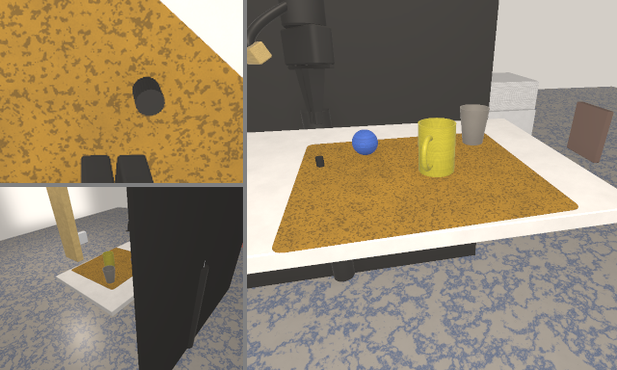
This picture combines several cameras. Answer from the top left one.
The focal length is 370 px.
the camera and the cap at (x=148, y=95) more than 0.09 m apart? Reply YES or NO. YES
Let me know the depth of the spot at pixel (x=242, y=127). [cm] 24.0 cm
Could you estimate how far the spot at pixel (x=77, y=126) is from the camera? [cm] 23.2 cm
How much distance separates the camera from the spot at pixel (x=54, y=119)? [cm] 22.9 cm
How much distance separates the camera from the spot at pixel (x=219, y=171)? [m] 0.252 m
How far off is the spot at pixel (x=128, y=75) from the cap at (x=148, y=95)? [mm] 22 mm
